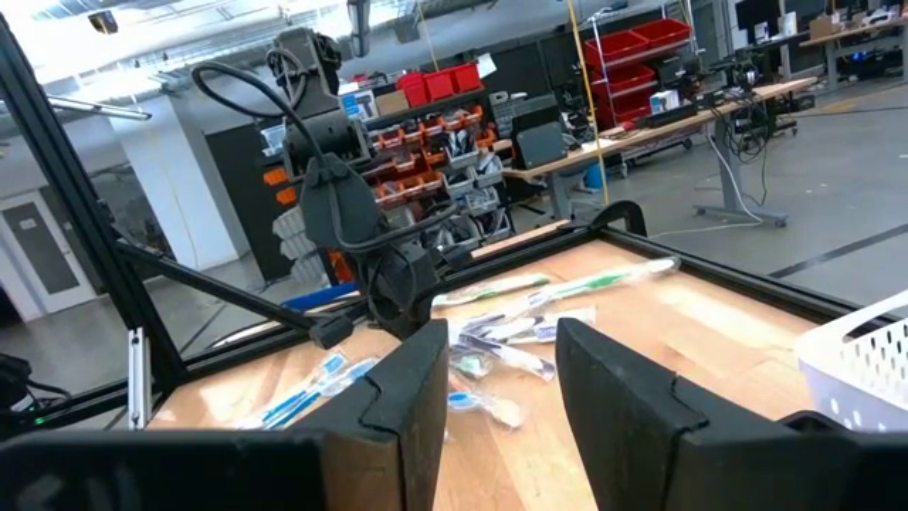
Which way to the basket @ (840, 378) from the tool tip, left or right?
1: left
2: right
2: right
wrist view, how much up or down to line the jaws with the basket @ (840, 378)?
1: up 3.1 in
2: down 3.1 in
2: down 3.1 in
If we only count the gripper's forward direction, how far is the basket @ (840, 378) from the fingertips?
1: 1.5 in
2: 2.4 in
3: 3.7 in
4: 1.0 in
3: 3.7 in
